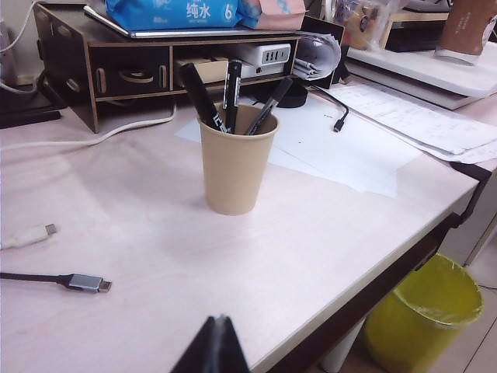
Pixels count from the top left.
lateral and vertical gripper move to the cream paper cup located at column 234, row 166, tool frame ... 11 mm left, 59 mm down
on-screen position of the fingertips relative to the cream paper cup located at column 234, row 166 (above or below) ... Below
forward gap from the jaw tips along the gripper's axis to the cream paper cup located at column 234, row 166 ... 224 mm
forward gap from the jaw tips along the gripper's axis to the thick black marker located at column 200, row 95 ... 228 mm
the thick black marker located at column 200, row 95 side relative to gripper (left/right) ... Left
